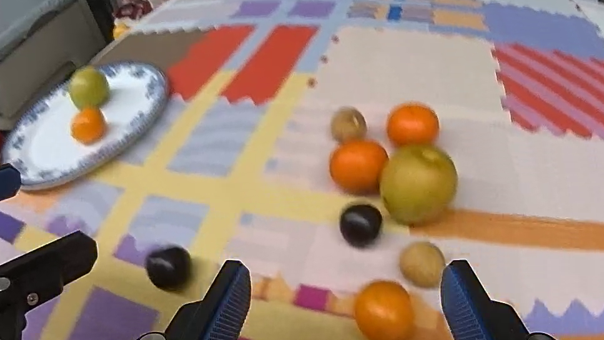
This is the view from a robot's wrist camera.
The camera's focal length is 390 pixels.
Pulling a blind down over this picture from the top, which disappears first: the small orange at [414, 124] or the apple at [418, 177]?
the small orange

If the image were rotated by four quarter turns, would the small orange at [414, 124] sit on the right or left?
right

After a quarter turn to the left, which edge would the apple be closer to, the bottom or top?
top

In a vertically flipped version of this photo, is the plate at [39, 146] on the right or left?
left

